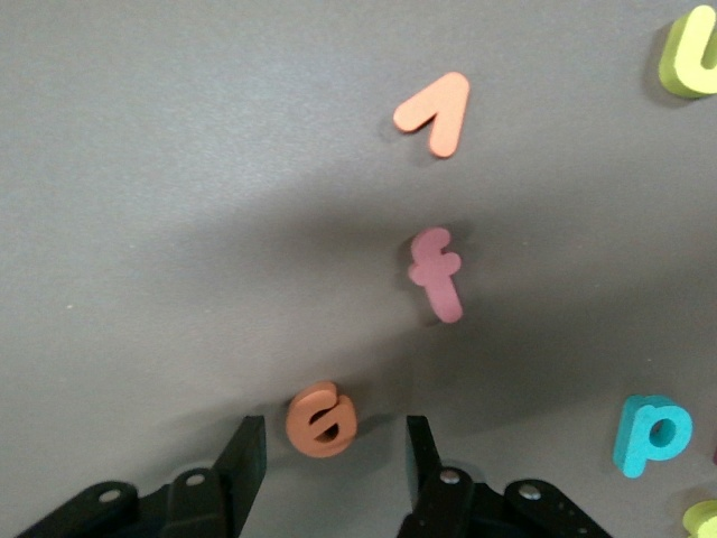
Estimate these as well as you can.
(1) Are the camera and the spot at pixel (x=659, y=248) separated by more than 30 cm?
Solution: nope
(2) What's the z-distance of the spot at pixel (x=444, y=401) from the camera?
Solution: 16.5 cm
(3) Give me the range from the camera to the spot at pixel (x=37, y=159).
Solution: 14.0 cm
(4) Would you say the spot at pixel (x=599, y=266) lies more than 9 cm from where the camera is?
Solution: yep
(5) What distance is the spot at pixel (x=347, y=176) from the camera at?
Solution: 14.6 cm
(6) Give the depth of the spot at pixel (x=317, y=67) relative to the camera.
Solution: 13.9 cm
